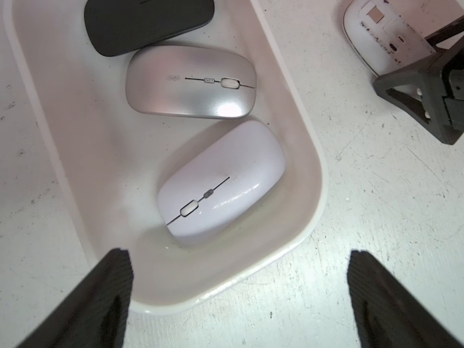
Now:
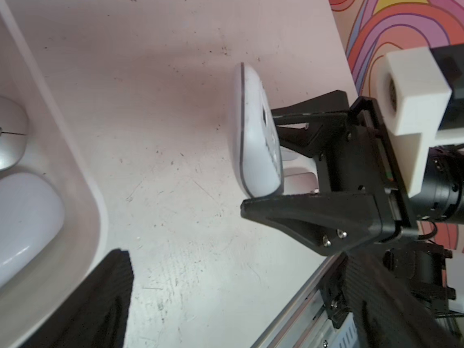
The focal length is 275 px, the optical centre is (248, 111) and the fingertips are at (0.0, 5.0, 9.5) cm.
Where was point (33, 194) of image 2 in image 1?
[261, 140]
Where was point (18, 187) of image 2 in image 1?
[250, 132]
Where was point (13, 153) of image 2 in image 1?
[247, 103]
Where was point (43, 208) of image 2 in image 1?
[269, 153]
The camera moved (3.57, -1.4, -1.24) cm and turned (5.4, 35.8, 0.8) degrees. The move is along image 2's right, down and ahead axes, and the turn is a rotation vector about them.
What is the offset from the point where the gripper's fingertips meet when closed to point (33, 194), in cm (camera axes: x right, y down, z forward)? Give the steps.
Match in image 1: (261, 140)
Lens distortion: small
Without the rotation = (261, 140) rotated by (-5.4, -35.8, -0.8) degrees = (68, 177)
Parallax in x = 68 − 33 = 35 px
Pixels from centre = 68 − 248 = -180 px
Depth = (focal length × move right − pixels from centre × move ahead) ÷ parallax = (275 × 3.57 − (-180) × (-1.24)) ÷ 35 = (981.75 − 223.2) ÷ 35 = 758.55 ÷ 35 = 21.7 cm
Right of the camera ≈ -17.1 cm
Down from the camera ≈ 6.2 cm
From the fingertips = (right, down, depth) − fingertips = (-17.1, 6.2, 21.7) − (0.0, 5.0, 9.5) = (-17.1, 1.2, 12.2) cm
Between the fingers? no
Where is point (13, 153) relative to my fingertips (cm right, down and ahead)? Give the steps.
Match in image 1: (247, 103)
Lens distortion: small
Without the rotation = (247, 103) rotated by (-5.4, -35.8, -0.8) degrees = (48, 133)
Parallax in x = 48 − 13 = 35 px
Pixels from centre = 48 − 248 = -200 px
Depth = (focal length × move right − pixels from centre × move ahead) ÷ parallax = (275 × 3.57 − (-200) × (-1.24)) ÷ 35 = (981.75 − 248) ÷ 35 = 733.75 ÷ 35 = 21.0 cm
Right of the camera ≈ -18.0 cm
Down from the camera ≈ 3.0 cm
From the fingertips = (right, down, depth) − fingertips = (-18.0, 3.0, 21.0) − (0.0, 5.0, 9.5) = (-18.0, -2.0, 11.5) cm
Between the fingers? no
